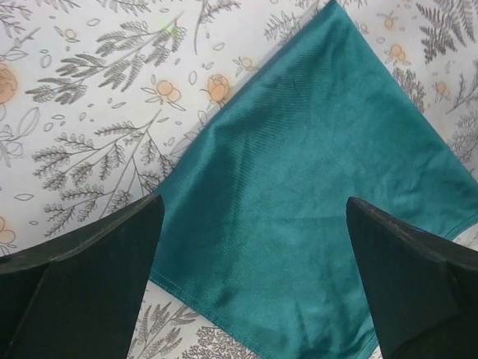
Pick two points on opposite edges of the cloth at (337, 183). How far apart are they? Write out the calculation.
Actual size ≈ 23.8 cm
Opposite edges: (215, 324), (409, 100)
Apparent size = sqrt((409 - 215)^2 + (324 - 100)^2) = 296 px
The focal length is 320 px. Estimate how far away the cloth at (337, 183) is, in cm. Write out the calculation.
Distance from the camera = focal length * actual size / apparent size = 320 * 23.8 / 296 = 25.7 cm
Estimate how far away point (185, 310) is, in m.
0.238
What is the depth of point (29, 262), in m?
0.072
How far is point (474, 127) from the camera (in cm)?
31.5
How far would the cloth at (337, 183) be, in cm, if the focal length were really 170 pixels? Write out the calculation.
Distance from the camera = focal length * actual size / apparent size = 170 * 23.8 / 296 = 13.7 cm
